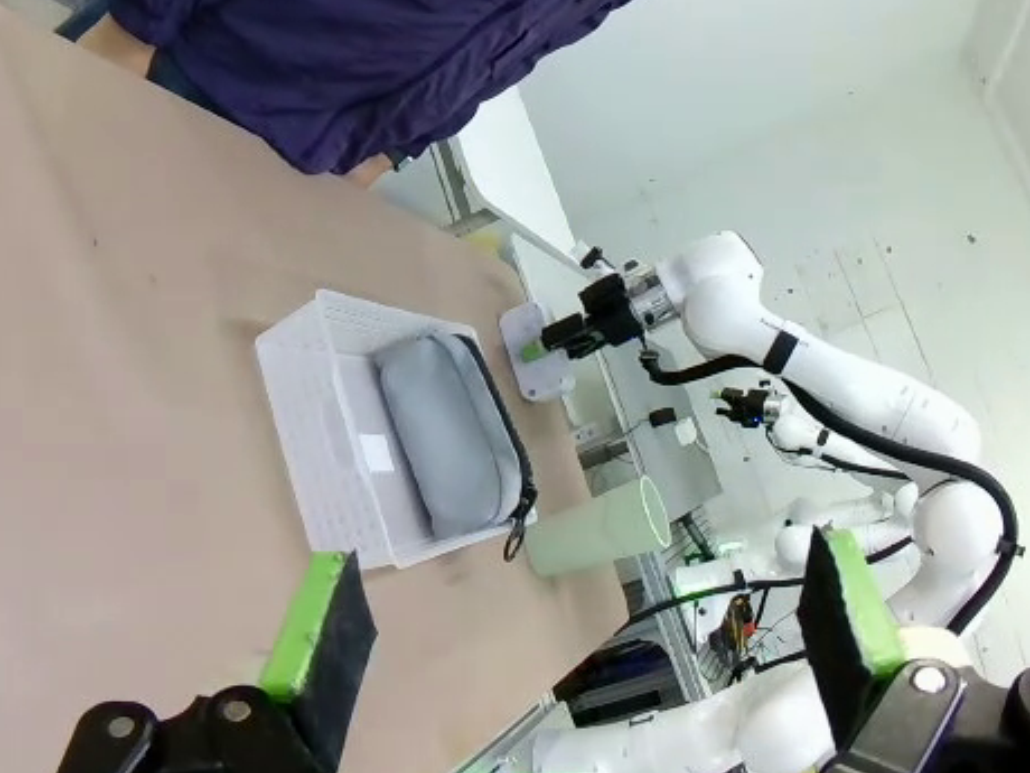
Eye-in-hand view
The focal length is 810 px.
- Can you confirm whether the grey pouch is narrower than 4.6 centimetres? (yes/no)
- no
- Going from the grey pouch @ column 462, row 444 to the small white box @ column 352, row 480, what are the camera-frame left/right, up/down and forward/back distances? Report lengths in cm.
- left: 6.7 centimetres, then down: 0.4 centimetres, then back: 14.1 centimetres
